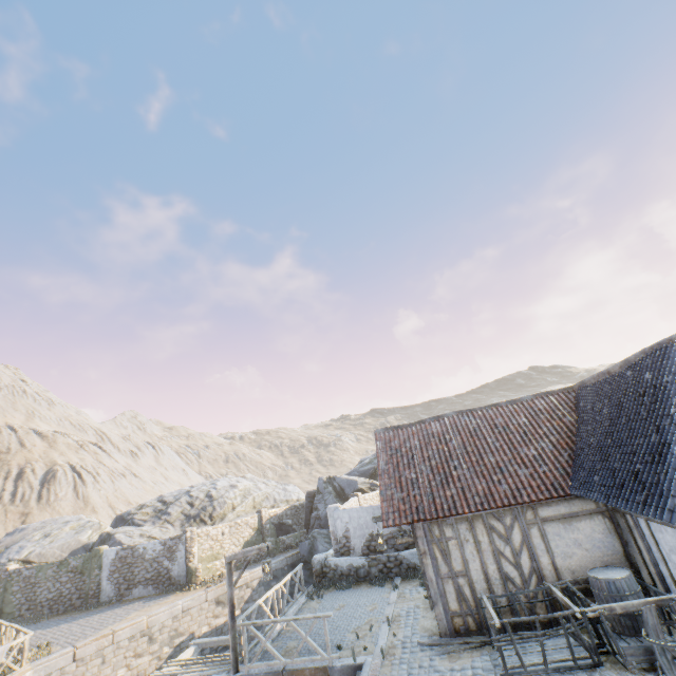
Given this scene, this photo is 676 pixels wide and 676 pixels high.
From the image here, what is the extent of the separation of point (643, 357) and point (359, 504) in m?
18.7

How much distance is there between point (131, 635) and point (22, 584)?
1266 centimetres

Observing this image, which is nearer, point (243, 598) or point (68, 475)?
point (243, 598)

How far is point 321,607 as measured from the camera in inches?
524

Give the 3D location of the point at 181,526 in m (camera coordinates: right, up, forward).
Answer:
(-13.19, -15.85, 28.42)

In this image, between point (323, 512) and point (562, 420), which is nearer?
point (562, 420)

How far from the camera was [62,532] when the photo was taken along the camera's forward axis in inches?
1055

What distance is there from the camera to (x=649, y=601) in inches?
276

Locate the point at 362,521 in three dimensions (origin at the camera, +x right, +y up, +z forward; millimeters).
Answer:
(1216, -8980, 16562)

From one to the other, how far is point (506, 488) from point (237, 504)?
94.3 feet

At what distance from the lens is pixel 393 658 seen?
8867 millimetres

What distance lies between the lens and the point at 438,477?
11.2m

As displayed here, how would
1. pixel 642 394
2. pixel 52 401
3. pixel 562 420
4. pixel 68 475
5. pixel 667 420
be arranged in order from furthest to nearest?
pixel 52 401
pixel 68 475
pixel 562 420
pixel 642 394
pixel 667 420

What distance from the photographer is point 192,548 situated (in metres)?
22.0

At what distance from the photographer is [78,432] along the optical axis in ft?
241

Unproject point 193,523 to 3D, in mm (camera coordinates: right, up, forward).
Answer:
(-12224, -15716, 28656)

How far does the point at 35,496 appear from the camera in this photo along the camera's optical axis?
45.6 m

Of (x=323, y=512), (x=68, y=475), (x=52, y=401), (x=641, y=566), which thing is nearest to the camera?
(x=641, y=566)

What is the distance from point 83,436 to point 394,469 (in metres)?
84.6

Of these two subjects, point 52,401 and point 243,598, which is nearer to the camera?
point 243,598

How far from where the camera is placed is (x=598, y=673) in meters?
6.84

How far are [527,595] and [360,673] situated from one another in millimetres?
4848

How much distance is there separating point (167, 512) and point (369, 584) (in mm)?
22919
